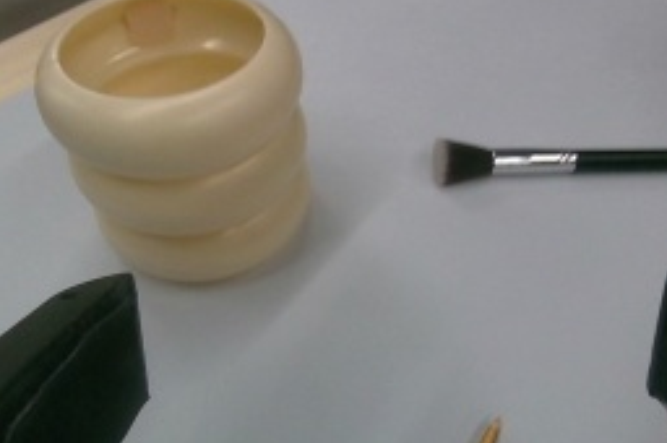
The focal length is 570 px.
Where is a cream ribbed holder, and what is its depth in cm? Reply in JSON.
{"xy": [170, 71], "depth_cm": 25.9}
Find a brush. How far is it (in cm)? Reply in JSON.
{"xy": [465, 160], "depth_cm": 29.5}
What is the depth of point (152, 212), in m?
0.220
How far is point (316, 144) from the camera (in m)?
0.323
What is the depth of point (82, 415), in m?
0.073
